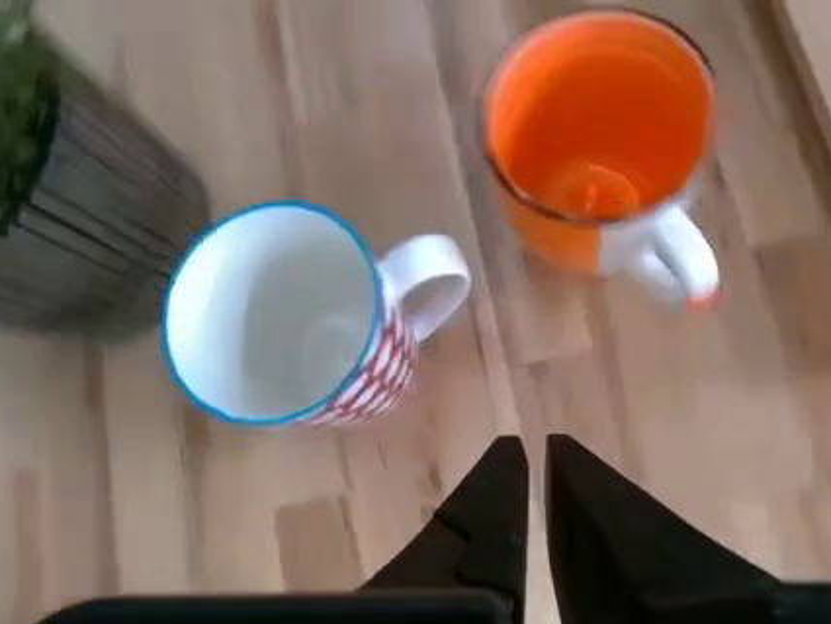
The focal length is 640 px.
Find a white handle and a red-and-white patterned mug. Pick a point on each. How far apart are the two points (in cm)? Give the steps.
White handle: at (673, 267), depth ≈ 23.9 cm
Red-and-white patterned mug: at (296, 335), depth ≈ 25.8 cm
Difference in the image plane ≈ 15.0 cm
Depth difference = 25.8 - 23.9 = 1.9 cm
Distance = √(difference in the image plane² + depth difference²) = √(15.0² + 1.9²) = 15.1 cm
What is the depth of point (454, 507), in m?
0.077
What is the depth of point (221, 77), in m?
0.380
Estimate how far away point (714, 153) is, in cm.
32.8
